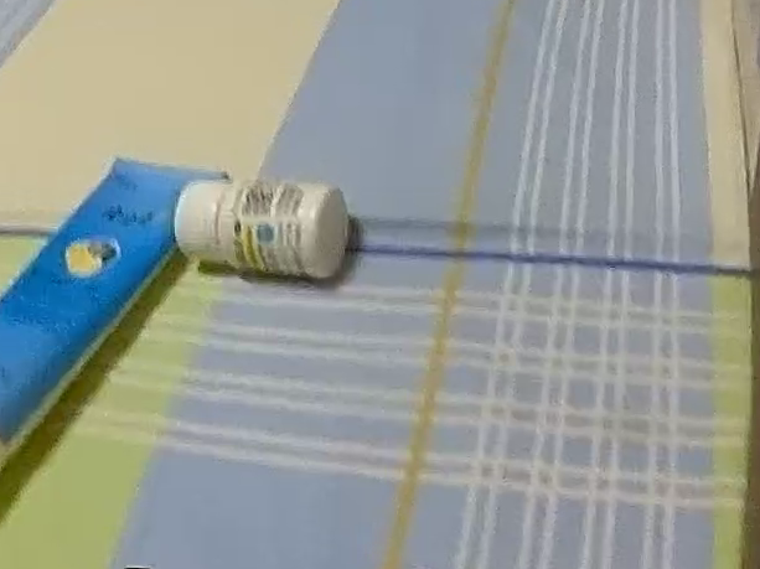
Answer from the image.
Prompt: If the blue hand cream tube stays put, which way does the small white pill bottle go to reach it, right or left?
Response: left

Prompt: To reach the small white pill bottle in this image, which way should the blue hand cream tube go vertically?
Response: up

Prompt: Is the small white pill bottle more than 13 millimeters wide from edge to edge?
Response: yep

